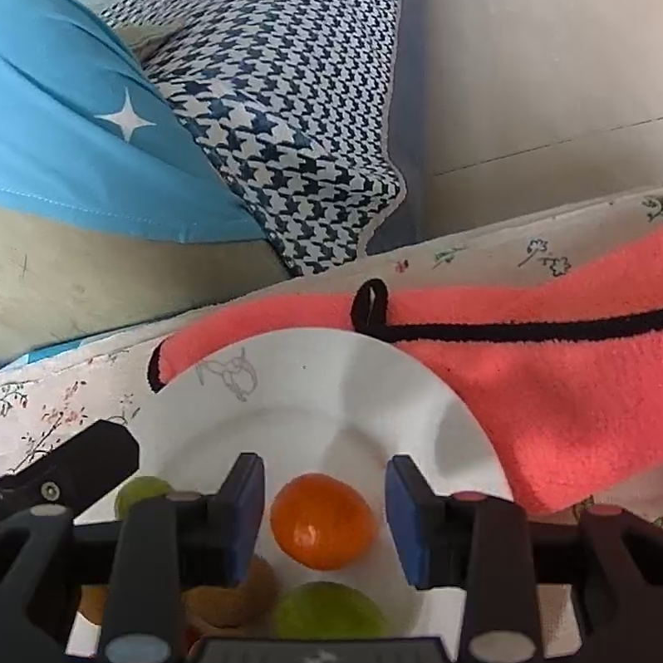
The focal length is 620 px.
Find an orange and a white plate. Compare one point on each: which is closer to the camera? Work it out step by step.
Orange: pixel (320, 517), depth: about 19.1 cm
White plate: pixel (325, 400), depth: about 22.8 cm
Depths: 19.1 < 22.8
Answer: orange
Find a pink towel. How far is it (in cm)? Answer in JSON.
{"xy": [601, 374], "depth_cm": 15.9}
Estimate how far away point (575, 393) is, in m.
0.164
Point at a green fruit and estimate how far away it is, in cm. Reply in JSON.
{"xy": [316, 610], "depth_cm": 16.7}
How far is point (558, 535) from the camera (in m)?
0.088
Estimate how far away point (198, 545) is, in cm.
9.1
